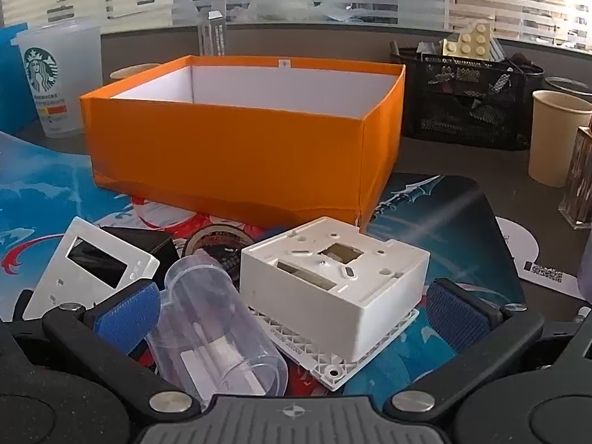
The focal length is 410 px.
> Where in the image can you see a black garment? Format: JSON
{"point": null}
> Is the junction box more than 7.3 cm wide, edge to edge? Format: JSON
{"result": true}
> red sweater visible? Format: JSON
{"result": false}
